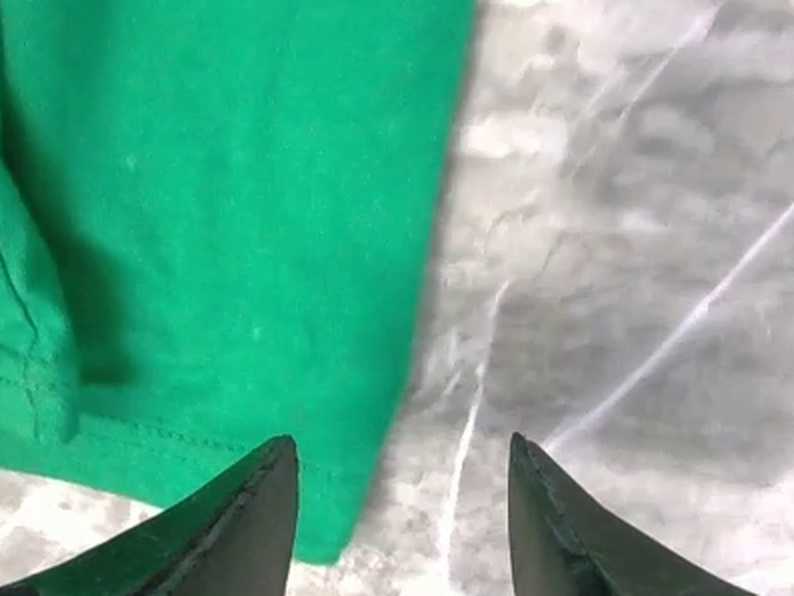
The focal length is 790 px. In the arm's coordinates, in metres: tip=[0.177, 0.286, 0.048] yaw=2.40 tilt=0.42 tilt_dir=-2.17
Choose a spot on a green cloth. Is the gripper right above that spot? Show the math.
Green cloth: at (113, 137)
Going straight down, the gripper lands at: (417, 366)
Offset right in the picture ~ -0.062 m
Offset up in the picture ~ 0.053 m
Picture right, in the arm's axes = (cos(yaw), sin(yaw)) = (cos(2.40), sin(2.40)) = (-0.737, 0.675)
Picture up, in the arm's axes = (-sin(yaw), cos(yaw)) = (-0.675, -0.737)
Move = offset right * picture right + offset up * picture up = -0.062 * (-0.737, 0.675) + 0.053 * (-0.675, -0.737) = (0.010, -0.081) m
Goal = tip + move = (0.177, 0.286) + (0.010, -0.081) = (0.187, 0.205) m
Length of the move = sqrt(0.010**2 + (-0.081)**2) = 0.082 m
Lined up (within 0.02 m)? 0.082 >= 0.02, so no
